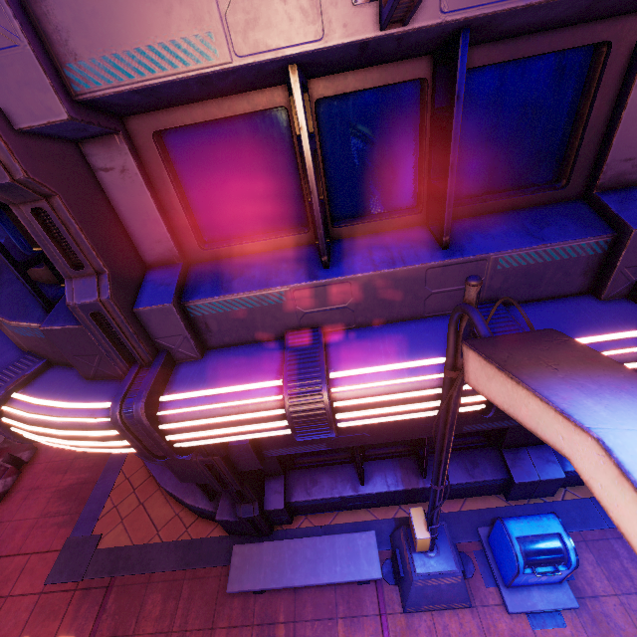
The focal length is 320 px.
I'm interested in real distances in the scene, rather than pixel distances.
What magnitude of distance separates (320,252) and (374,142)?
114 cm

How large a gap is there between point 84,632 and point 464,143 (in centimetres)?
932

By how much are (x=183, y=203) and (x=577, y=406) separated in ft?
11.1

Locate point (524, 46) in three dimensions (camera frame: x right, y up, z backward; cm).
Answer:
(159, 210, -246)

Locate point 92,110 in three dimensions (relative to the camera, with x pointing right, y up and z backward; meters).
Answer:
(-1.64, 1.50, -2.30)

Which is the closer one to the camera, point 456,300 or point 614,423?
point 614,423

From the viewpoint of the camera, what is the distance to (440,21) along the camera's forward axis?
196 cm

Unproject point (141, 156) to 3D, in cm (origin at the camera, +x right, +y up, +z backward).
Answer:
(-157, 144, -283)

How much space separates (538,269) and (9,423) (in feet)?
18.9

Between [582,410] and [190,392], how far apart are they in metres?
2.98

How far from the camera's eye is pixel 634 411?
0.85m

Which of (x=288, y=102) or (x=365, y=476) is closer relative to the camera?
(x=288, y=102)

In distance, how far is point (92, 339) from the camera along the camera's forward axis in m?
3.06

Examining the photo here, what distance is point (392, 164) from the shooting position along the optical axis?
123 inches

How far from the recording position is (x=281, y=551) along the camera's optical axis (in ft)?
17.6

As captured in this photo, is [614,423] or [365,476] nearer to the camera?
[614,423]

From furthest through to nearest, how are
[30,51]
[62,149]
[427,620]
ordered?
[427,620] > [62,149] > [30,51]

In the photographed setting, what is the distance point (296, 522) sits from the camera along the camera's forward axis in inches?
250

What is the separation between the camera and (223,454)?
437 cm

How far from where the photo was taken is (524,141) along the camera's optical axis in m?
3.03

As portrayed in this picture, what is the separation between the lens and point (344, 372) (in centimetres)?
296

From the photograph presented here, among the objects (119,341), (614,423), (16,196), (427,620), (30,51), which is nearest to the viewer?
(614,423)

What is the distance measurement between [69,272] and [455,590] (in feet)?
21.1
